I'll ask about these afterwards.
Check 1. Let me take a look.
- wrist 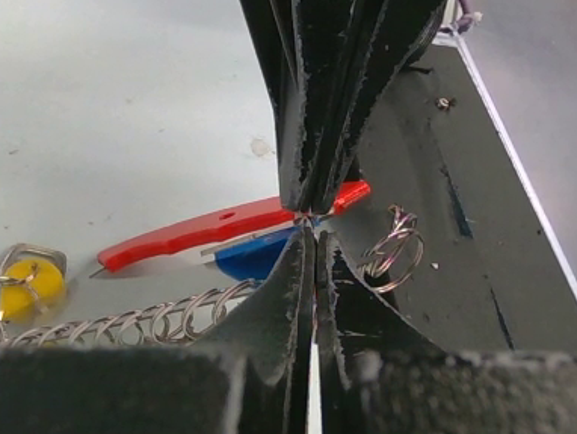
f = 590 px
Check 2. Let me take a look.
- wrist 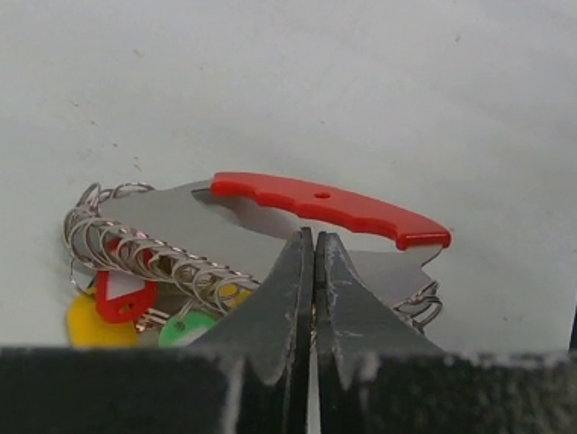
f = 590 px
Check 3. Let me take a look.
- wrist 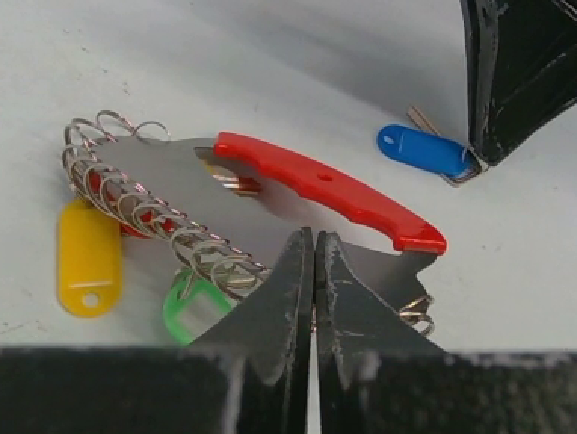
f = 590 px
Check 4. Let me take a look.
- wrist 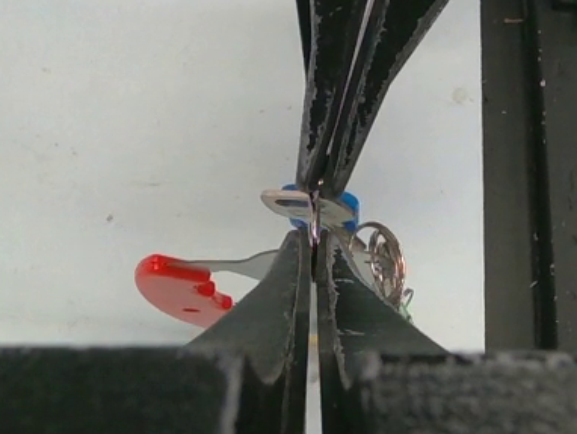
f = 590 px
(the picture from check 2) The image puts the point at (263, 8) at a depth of 0.366 metres.
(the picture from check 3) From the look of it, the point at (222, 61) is 0.303 metres from the camera.
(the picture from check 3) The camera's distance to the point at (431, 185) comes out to 0.290 metres.
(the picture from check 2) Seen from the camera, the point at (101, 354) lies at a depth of 0.036 metres.
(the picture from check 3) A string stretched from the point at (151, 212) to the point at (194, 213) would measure 0.014 metres.
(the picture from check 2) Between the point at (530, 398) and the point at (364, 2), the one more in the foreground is the point at (530, 398).
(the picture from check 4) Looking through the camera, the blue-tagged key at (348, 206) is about 0.157 metres away.
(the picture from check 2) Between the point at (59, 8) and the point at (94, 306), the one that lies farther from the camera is the point at (59, 8).
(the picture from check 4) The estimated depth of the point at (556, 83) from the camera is 0.406 metres.
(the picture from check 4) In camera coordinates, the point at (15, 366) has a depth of 0.036 metres.
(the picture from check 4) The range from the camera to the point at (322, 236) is 0.135 metres.
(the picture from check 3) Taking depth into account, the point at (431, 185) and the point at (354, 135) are 0.046 metres apart.
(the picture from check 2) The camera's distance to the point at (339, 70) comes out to 0.348 metres.
